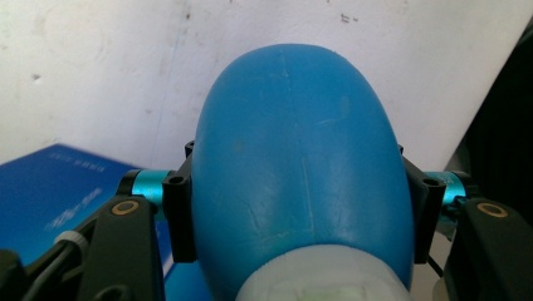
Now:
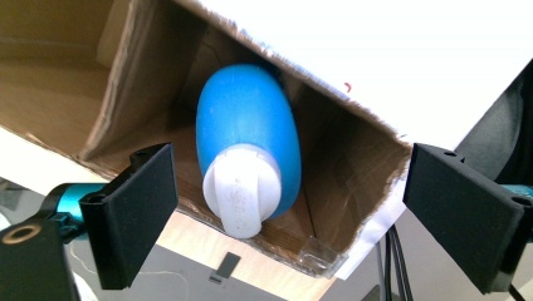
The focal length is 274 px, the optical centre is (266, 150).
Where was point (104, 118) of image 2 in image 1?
out of view
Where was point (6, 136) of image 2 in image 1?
out of view
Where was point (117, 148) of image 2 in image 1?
out of view
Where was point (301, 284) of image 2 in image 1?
out of view
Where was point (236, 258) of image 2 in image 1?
out of view
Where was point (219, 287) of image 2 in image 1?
out of view
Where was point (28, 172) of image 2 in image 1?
out of view
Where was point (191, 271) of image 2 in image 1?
out of view
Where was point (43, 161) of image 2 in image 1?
out of view
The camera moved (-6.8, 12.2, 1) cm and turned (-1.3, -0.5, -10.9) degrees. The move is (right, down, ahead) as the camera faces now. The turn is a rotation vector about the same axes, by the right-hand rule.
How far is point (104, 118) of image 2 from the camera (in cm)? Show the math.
In image 1: out of view, so can't triangulate
Depth by eye ≈ 13.7 cm
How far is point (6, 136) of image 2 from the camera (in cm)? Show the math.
In image 1: out of view, so can't triangulate
Depth by eye ≈ 33.5 cm
